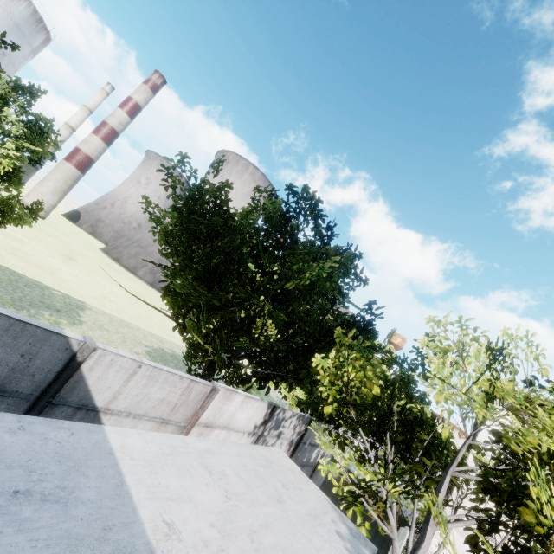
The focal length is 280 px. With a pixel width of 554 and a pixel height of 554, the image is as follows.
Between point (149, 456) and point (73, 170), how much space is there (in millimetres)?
66965

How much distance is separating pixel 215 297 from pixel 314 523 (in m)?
5.45

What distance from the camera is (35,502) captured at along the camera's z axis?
71.7 inches

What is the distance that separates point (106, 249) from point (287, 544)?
80.4m

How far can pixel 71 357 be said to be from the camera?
12.8 feet

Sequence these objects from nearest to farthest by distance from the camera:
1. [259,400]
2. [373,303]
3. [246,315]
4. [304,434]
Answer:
[373,303]
[259,400]
[246,315]
[304,434]

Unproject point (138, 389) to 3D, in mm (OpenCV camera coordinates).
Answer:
(-2391, 1941, 4797)

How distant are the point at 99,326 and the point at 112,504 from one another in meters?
18.3

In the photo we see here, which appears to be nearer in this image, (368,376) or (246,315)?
(368,376)

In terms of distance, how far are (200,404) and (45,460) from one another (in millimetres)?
4008

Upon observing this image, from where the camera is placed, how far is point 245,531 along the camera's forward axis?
9.27 feet

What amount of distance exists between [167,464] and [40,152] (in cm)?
1164

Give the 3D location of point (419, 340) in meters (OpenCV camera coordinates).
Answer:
(3.47, 1.55, 6.74)

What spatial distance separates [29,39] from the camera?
60656 millimetres

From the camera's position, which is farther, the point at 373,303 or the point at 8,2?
the point at 8,2

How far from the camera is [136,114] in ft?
192

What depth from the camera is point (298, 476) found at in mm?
5055

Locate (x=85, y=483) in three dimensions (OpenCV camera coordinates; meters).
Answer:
(-1.51, 1.63, 2.18)

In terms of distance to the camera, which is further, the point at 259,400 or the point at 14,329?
the point at 259,400

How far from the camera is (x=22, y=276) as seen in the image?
17.0m

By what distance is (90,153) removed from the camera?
54531 millimetres

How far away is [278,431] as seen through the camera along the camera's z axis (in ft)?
29.2

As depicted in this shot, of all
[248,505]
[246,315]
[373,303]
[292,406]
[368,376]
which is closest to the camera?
[248,505]
